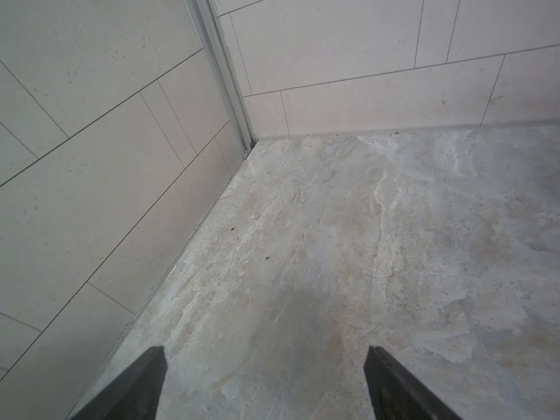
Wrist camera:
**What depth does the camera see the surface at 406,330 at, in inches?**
Its depth is about 7.7 in.

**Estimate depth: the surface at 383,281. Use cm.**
Roughly 22.8 cm.

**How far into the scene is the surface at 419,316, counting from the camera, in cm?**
Around 20.1 cm.

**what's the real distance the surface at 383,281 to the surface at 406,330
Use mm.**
Around 44 mm, point to point.

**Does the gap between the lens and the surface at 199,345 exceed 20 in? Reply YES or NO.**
NO.

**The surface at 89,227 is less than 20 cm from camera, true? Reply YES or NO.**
NO.

